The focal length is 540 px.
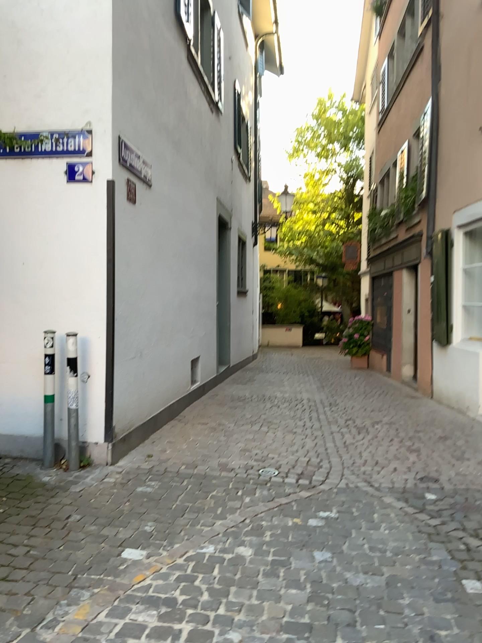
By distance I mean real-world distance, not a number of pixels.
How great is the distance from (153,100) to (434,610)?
4.52m

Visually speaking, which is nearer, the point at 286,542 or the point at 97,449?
the point at 286,542

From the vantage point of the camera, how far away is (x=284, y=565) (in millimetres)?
2615

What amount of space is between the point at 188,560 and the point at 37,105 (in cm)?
346

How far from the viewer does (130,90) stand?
4.45m

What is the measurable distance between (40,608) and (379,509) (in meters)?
2.06

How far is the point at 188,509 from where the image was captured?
330 centimetres

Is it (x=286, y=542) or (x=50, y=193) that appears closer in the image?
(x=286, y=542)

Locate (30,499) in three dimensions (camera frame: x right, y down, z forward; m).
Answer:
(-1.31, 1.16, 3.35)

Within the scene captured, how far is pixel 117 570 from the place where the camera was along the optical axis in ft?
8.34

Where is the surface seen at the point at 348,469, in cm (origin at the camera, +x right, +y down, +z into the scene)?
(86, 122, 421)

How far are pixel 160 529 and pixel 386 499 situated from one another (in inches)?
60.0

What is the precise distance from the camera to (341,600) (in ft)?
7.59

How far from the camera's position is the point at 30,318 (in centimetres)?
417

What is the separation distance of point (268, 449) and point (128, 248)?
2129mm

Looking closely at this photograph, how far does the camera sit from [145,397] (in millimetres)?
4949

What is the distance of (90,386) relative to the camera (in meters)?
4.09

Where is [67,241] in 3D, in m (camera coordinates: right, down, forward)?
(-1.33, -0.56, 4.12)

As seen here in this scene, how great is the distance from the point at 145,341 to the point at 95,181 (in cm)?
154

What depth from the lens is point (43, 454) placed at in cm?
410
